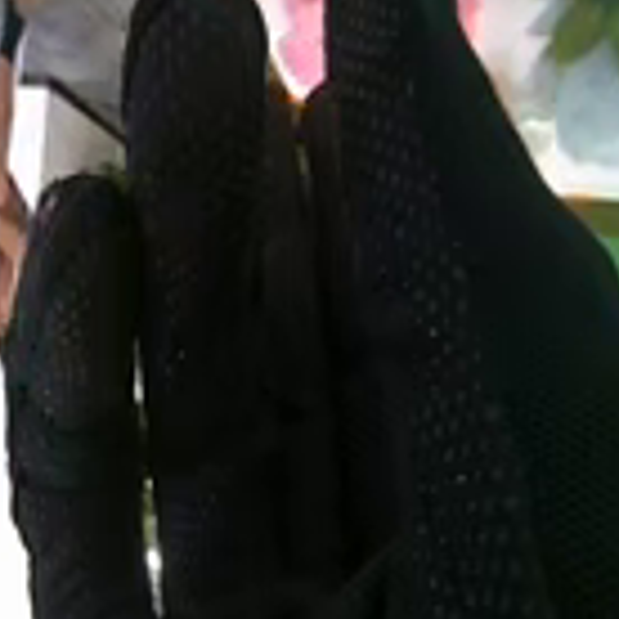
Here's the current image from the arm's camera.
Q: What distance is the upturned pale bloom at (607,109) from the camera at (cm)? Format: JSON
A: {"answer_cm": 16.0}
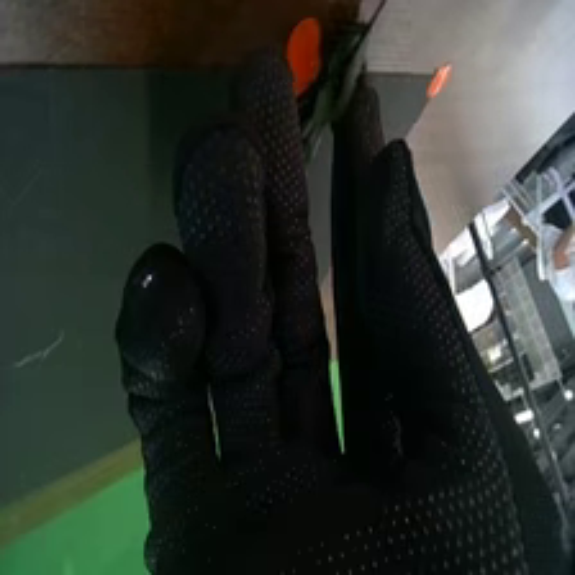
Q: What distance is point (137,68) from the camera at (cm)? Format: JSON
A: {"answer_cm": 8.7}
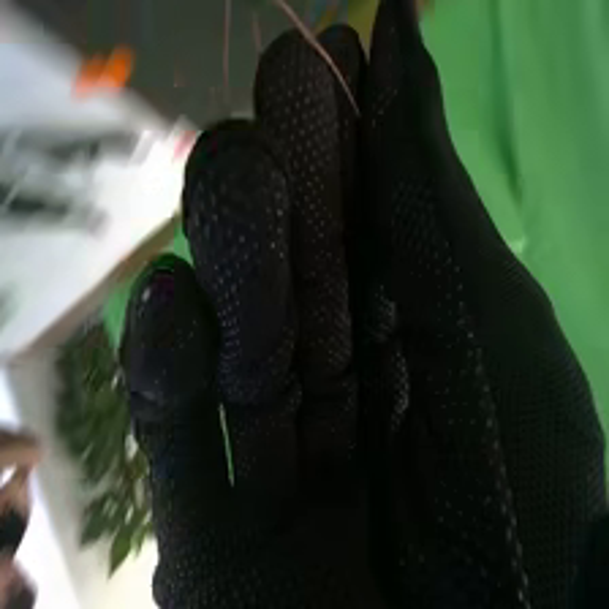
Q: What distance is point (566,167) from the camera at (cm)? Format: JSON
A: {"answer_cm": 105.7}
